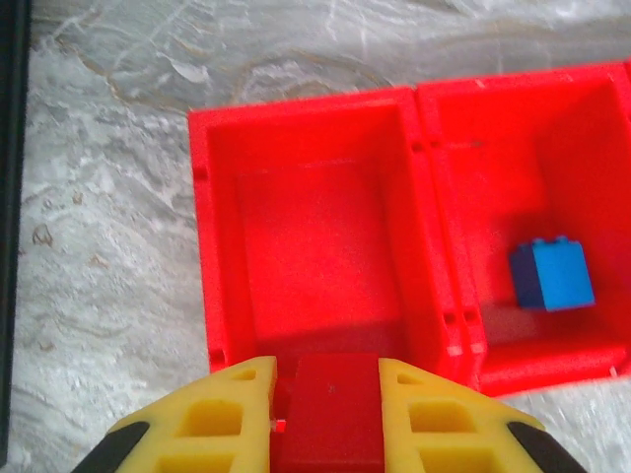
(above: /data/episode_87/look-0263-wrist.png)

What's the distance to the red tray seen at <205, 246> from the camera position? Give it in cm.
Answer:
Looks like 18.8 centimetres.
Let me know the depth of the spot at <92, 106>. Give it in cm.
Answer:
Approximately 27.9 centimetres.
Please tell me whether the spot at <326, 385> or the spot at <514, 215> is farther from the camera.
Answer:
The spot at <514, 215> is farther.
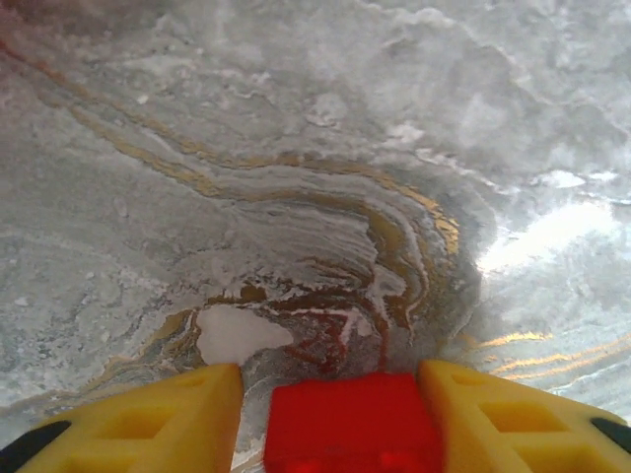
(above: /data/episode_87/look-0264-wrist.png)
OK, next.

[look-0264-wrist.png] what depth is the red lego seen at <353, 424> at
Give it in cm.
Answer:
7.7 centimetres.
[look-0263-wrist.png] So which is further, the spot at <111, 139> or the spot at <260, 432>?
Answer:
Farther: the spot at <111, 139>
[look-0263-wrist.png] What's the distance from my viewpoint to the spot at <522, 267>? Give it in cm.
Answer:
It's 25.4 centimetres away.
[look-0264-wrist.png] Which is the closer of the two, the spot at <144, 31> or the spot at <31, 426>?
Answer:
The closer one is the spot at <144, 31>.
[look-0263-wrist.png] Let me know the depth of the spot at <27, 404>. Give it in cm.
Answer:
I'd say 24.6 centimetres.
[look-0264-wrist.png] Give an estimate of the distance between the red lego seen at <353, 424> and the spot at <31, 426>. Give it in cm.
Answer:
Straight line: 8.2 centimetres.
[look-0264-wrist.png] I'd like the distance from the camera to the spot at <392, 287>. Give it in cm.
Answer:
That's 8.5 centimetres.
